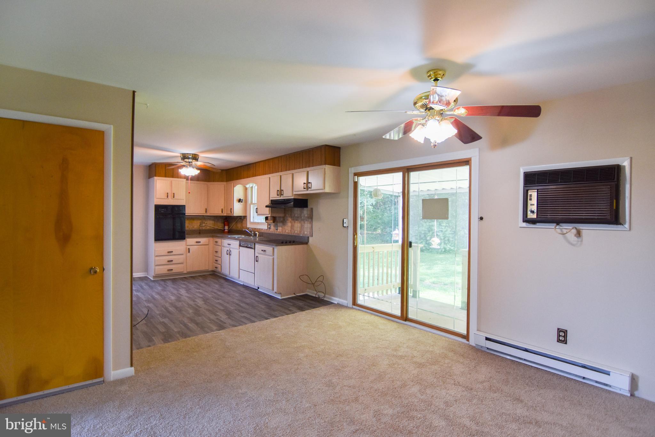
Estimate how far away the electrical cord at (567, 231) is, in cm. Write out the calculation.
Edge pixels: (553, 227), (581, 233)
Physical span ≈ 26.2 cm
Span in the image = √((581 − 553)² + (233 − 227)²) = 29 px
Focal length ≈ 290 px
Distance = focal length × physical span ÷ span in the image = 290 × 26.2 ÷ 29 = 262.0 cm
